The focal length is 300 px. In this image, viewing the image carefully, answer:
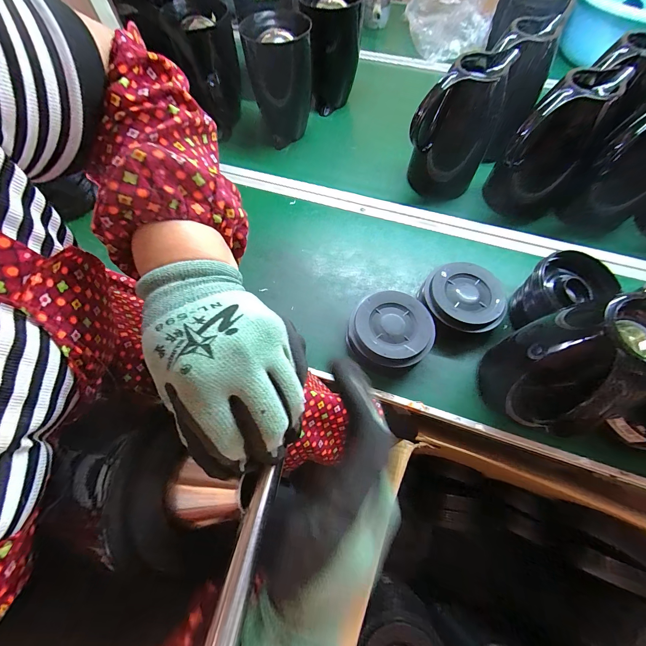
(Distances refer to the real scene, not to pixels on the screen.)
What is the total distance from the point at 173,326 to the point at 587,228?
2.438 feet

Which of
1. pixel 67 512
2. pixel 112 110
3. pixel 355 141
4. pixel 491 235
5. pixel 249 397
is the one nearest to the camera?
pixel 249 397

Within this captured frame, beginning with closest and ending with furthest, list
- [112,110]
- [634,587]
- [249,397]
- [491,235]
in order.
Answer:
[249,397] < [112,110] < [634,587] < [491,235]

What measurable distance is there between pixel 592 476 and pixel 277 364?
0.489 metres

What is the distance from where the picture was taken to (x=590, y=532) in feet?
1.364

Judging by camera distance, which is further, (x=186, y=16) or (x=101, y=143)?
(x=186, y=16)

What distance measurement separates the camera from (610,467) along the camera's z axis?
0.388 meters

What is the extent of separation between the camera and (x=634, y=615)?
368 mm

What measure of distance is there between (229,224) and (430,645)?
0.549m

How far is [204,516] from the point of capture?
0.201 m

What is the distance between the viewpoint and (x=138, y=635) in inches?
11.15

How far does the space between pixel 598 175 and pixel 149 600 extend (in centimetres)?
86.5

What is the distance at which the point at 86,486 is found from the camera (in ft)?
0.651

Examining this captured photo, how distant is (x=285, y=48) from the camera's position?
1.718 ft

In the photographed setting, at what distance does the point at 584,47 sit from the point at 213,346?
115.4cm

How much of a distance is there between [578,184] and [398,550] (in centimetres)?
74.6

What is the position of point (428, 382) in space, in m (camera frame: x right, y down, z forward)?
(0.159, 0.090, 0.448)

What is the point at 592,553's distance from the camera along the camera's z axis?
40.6 cm

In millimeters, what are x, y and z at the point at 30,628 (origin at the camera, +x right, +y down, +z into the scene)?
(-265, 277, 270)

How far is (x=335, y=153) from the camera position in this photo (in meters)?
0.672

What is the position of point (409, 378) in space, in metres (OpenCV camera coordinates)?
(0.131, 0.084, 0.450)

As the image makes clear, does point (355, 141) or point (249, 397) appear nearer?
point (249, 397)

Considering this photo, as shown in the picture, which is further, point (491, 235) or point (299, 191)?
point (299, 191)
